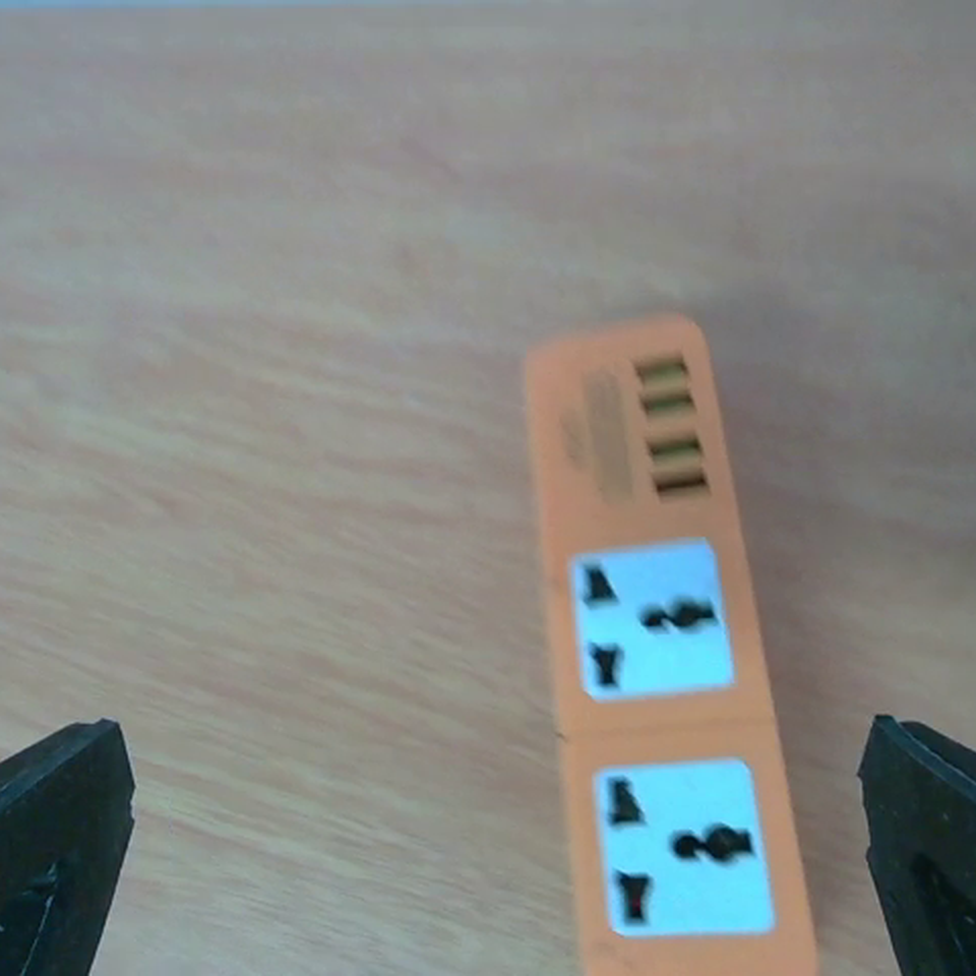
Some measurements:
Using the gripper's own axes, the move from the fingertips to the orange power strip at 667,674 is 39mm to the right, 46mm down and 73mm forward.
